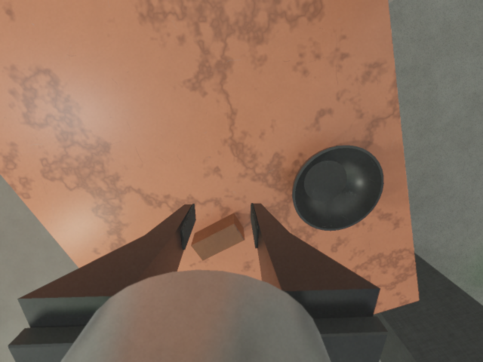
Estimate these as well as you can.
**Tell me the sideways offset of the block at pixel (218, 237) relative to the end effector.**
Left by 1.3 cm

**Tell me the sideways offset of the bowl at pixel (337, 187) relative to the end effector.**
Right by 15.3 cm

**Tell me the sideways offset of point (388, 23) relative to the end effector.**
Right by 18.0 cm

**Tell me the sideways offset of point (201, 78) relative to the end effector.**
Left by 2.8 cm

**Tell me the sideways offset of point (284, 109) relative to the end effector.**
Right by 7.1 cm

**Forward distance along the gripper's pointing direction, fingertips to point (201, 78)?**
10.9 cm

